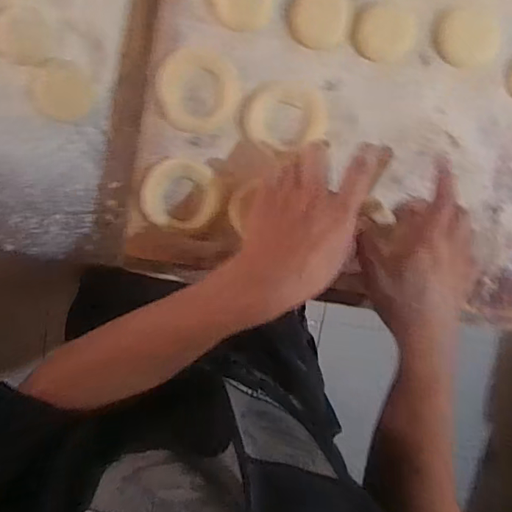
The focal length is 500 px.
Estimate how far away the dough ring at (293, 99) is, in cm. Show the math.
Endpoints: (241, 116), (327, 116)
Real span: about 7.6 cm
Apparent span = 327 - 241 = 86 px
Depth = focal length * real span / apparent span = 500 * 7.6 / 86 = 44.2 cm
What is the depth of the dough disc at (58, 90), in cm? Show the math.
Endpoints: (30, 89), (94, 89)
Real span: about 6.1 cm
Apparent span = 94 - 30 = 64 px
Depth = focal length * real span / apparent span = 500 * 6.1 / 64 = 47.7 cm
